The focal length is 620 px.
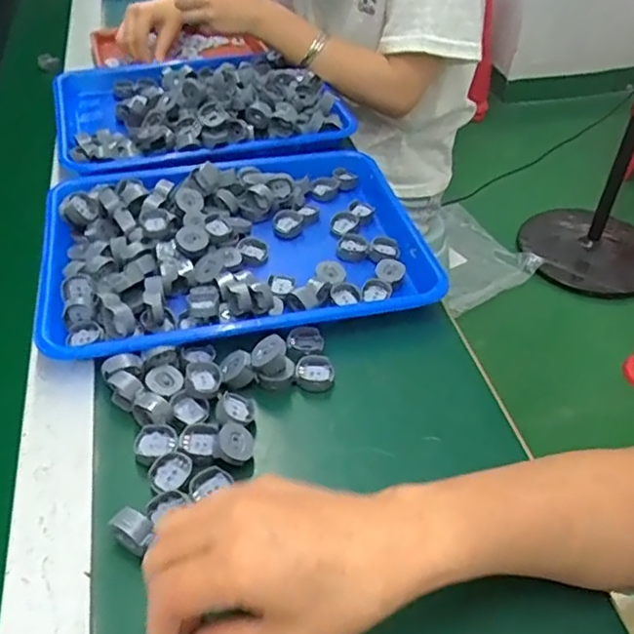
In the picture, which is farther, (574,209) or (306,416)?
(574,209)

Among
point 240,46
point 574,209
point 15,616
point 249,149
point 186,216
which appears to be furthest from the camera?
point 574,209

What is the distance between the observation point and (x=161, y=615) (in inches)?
10.99

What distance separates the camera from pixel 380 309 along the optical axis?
1.658ft

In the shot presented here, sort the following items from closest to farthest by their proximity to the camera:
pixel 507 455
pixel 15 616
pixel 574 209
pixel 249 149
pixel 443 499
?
pixel 443 499 < pixel 15 616 < pixel 507 455 < pixel 249 149 < pixel 574 209

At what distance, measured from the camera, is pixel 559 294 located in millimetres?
1569

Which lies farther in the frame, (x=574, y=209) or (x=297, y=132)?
(x=574, y=209)

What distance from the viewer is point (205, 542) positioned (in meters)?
0.28

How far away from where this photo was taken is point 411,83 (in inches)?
30.94

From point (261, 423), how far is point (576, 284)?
4.550 ft

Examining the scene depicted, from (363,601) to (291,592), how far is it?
0.108ft

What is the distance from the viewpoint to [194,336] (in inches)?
18.66

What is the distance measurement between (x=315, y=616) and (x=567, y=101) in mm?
2417

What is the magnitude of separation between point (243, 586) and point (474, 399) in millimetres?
262

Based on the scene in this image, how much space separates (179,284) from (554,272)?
1.34 m

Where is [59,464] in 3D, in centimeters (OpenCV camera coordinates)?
(-17.3, 9.9, 41.5)

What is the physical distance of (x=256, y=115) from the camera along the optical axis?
27.00 inches

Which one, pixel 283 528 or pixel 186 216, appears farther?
pixel 186 216

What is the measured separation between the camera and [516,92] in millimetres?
2218

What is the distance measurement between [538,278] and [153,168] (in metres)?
1.24

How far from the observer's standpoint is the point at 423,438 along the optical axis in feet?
1.46

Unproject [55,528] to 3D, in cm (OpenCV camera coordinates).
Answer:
(-16.3, 13.1, 38.4)

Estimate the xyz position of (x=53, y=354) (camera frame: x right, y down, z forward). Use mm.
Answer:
(-195, 28, 457)
